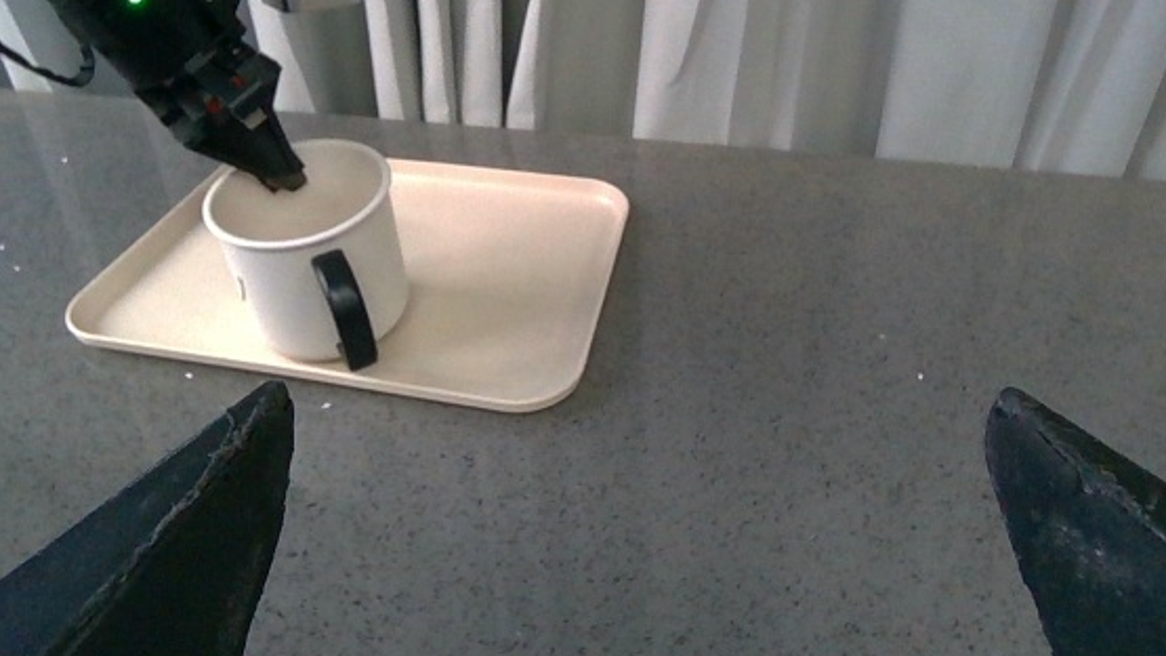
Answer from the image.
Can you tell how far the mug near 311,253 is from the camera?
It's about 40.1 cm away.

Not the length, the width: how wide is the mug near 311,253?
Maybe 8.4 cm.

